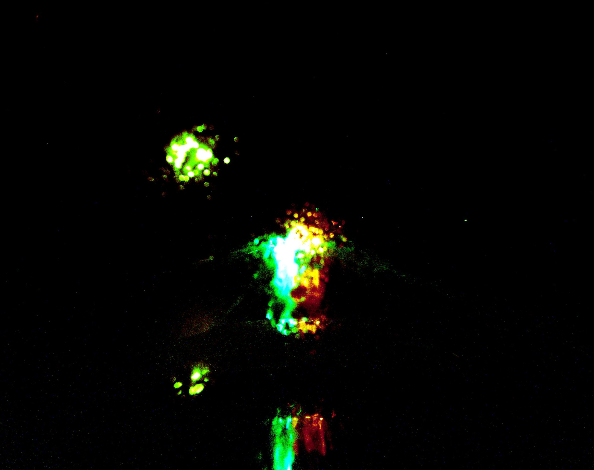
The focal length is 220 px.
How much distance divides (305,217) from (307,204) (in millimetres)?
4208

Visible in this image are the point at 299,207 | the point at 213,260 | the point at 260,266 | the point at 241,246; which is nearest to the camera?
the point at 260,266

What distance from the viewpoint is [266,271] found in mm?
9130

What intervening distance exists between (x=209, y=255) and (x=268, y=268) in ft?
26.6

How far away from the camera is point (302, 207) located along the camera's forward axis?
2905 inches

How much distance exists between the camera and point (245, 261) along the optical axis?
13.2 metres

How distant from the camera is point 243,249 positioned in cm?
2370

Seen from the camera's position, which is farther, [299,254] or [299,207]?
[299,207]

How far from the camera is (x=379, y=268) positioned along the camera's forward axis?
28.9 feet

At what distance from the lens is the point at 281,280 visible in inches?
285

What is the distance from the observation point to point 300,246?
13.4 metres

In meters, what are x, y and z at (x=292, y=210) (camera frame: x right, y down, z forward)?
(-2.81, -7.62, 74.62)

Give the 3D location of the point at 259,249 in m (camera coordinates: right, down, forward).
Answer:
(-4.39, 1.67, 23.52)

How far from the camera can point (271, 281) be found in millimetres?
7183

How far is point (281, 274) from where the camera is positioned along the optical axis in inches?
327

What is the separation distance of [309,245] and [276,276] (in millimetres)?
5654

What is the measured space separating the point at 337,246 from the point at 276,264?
10.7 metres

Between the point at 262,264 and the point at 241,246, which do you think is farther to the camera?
the point at 241,246

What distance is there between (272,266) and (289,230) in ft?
168

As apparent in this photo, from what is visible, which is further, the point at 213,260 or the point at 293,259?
the point at 213,260

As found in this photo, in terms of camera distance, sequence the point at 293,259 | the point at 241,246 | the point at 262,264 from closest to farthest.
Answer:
the point at 262,264
the point at 293,259
the point at 241,246

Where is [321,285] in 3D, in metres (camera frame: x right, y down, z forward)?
(0.59, 1.50, 6.55)

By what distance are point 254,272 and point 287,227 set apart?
64.6m
